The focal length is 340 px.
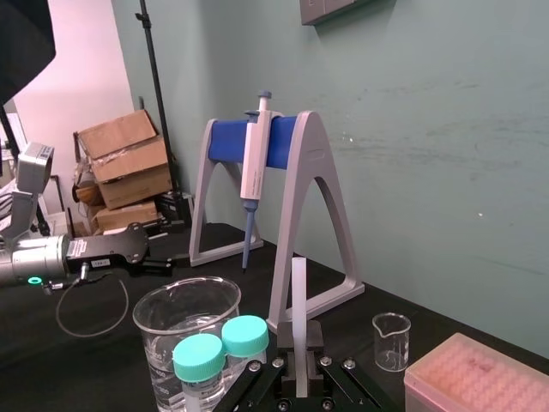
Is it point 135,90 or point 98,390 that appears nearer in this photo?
point 98,390

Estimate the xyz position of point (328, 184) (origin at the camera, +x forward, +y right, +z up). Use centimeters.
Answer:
(44.2, 6.7, 3.5)

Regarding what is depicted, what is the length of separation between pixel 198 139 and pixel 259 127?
1.238 metres

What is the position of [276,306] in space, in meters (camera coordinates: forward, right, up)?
(0.437, -0.002, -0.123)

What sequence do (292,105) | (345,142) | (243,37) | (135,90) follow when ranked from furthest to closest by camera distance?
(135,90), (243,37), (292,105), (345,142)

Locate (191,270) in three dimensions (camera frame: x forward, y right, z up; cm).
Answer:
(64.7, -16.5, -11.4)

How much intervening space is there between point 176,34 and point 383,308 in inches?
61.24

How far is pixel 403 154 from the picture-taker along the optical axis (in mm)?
735

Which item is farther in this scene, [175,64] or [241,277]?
[175,64]

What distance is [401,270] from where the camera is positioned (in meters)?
0.817

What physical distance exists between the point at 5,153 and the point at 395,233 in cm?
177.3

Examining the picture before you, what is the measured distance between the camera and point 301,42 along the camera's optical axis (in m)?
0.908

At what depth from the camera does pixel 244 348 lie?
235 mm

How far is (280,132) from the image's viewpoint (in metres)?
0.452

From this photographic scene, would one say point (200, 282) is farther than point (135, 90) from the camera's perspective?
No

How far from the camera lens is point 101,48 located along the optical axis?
2.336m

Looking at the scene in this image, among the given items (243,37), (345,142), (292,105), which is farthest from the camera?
(243,37)

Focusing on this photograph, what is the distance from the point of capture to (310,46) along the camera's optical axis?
0.882 meters

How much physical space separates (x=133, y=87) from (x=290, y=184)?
239.0 cm

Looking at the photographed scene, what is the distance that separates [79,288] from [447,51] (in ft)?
2.616

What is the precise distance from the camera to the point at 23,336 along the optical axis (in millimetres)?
480

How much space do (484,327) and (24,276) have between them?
0.789 m

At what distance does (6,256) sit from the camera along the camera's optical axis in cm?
38.7
